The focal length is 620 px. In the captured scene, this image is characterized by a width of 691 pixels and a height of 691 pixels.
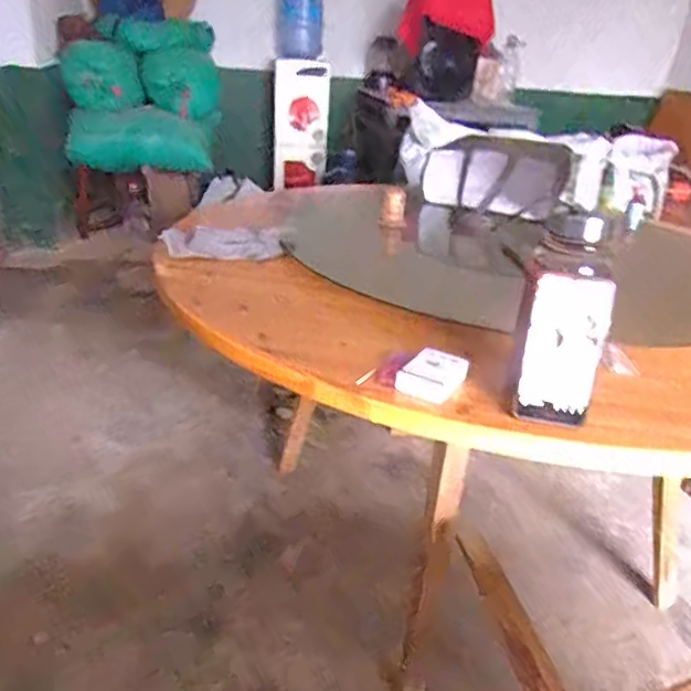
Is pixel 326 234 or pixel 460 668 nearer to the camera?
pixel 460 668

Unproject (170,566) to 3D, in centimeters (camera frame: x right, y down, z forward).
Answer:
(-38.8, 49.0, 138.3)

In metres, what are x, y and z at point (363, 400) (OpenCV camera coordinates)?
(0.022, 0.064, 0.738)

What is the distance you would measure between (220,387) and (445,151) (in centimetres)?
103.4

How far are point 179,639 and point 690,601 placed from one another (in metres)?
1.110

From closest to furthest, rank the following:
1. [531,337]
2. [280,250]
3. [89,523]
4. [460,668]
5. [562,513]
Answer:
[531,337] < [460,668] < [280,250] < [89,523] < [562,513]

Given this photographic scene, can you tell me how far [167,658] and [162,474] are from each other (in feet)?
1.860

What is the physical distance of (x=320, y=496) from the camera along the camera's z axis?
5.302 ft

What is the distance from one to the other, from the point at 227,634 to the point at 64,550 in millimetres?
413

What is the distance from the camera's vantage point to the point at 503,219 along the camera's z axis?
1439 millimetres

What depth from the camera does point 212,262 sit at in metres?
1.130

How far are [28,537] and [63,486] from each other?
0.662 ft

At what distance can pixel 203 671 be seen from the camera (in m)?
1.164

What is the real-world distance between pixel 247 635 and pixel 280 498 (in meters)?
0.416

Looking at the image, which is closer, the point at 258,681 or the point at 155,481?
the point at 258,681

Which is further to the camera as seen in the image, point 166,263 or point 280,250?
point 280,250

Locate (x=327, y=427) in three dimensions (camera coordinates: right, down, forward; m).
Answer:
(-0.053, 0.237, 1.801)

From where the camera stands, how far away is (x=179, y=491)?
1625 millimetres

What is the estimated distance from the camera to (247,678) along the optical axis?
1.154 meters

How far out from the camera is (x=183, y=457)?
5.714ft

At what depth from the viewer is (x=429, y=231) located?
166.6cm

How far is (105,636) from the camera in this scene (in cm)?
120.6

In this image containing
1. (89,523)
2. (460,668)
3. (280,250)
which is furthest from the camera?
(89,523)
